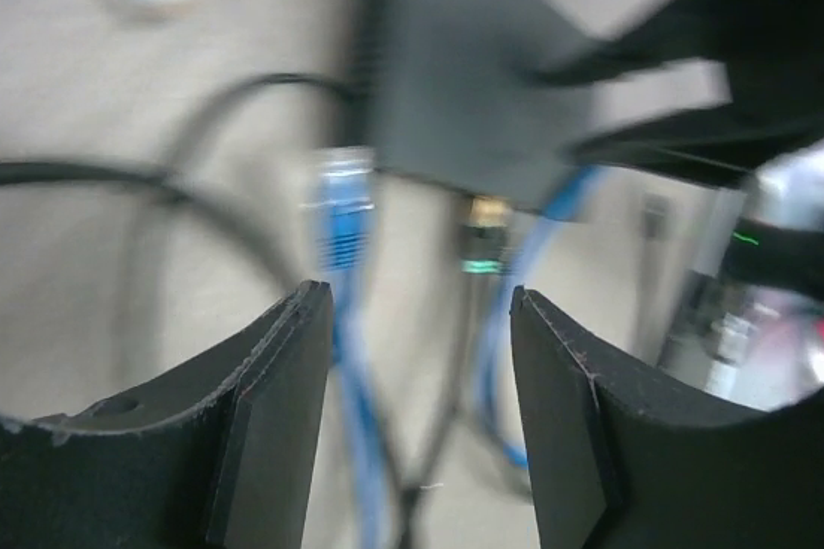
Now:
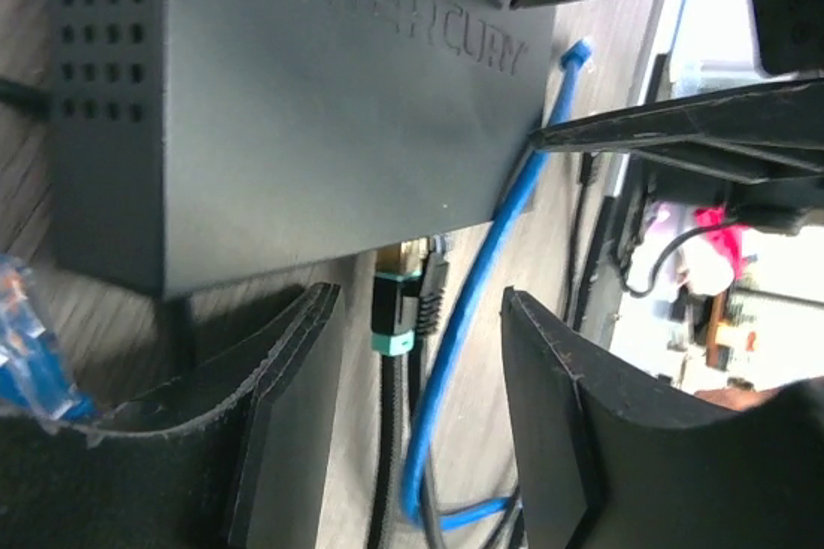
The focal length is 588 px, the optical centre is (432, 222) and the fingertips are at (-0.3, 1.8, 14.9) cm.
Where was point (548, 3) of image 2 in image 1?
[578, 85]
